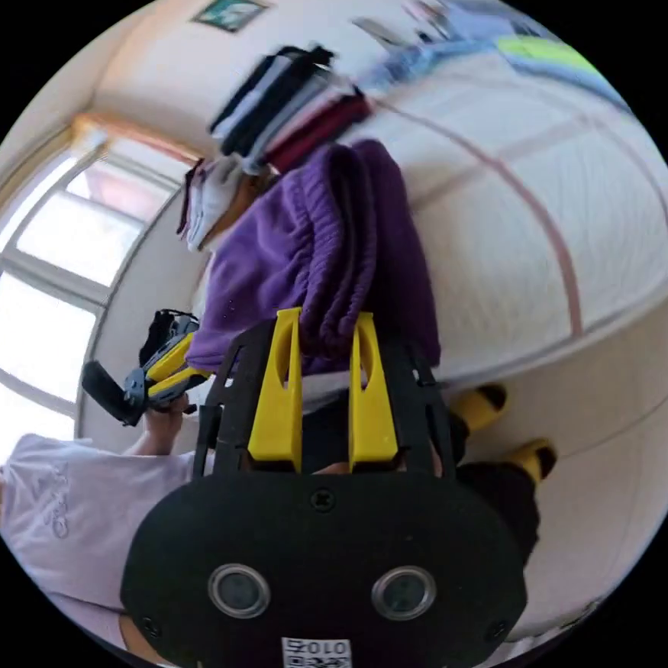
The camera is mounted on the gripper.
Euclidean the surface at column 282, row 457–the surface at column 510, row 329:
0.187 m.
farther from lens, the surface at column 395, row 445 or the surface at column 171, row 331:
The surface at column 171, row 331.
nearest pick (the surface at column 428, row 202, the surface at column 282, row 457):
The surface at column 282, row 457.
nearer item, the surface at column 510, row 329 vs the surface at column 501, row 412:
The surface at column 510, row 329.
